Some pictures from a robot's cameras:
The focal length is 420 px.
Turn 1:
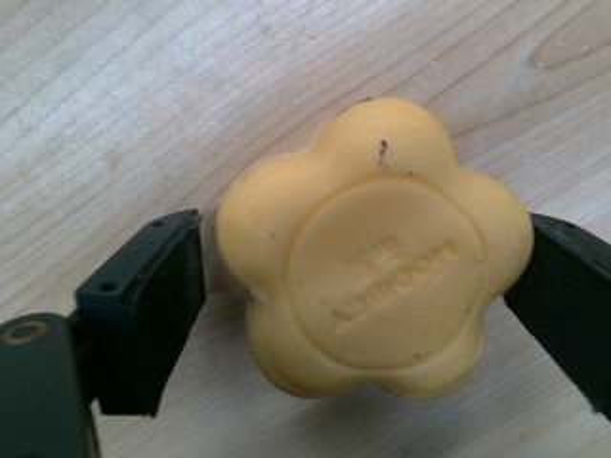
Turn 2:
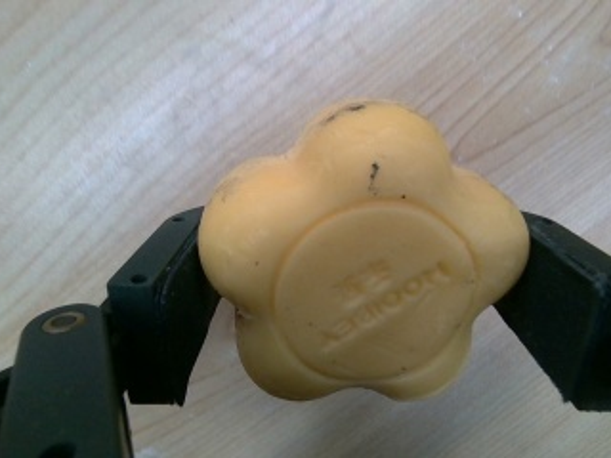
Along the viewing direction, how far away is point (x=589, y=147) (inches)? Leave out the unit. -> 5.1
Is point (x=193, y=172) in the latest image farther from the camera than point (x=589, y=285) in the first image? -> yep
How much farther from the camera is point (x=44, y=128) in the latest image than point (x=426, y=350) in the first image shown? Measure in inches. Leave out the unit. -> 1.9
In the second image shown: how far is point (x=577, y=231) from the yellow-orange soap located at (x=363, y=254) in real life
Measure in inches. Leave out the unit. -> 4.1
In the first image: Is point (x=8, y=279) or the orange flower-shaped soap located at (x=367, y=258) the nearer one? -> orange flower-shaped soap located at (x=367, y=258)
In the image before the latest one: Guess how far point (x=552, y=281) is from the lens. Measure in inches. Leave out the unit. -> 3.1
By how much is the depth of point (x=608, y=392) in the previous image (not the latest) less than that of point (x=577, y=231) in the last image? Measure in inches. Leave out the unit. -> 2.6
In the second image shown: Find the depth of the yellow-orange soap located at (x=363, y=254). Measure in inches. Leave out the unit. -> 2.6
